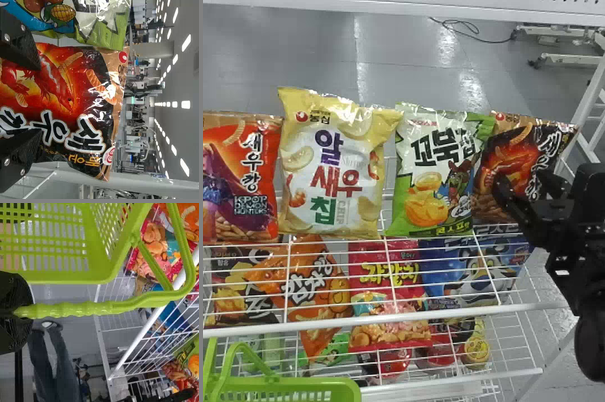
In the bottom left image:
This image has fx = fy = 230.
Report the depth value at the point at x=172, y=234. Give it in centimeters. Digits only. 55.4
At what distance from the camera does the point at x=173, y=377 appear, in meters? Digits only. 0.659
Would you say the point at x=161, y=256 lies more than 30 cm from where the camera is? Yes
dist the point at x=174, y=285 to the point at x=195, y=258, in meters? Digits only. 0.052
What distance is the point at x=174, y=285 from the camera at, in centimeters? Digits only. 29.1
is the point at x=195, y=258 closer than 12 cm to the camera No
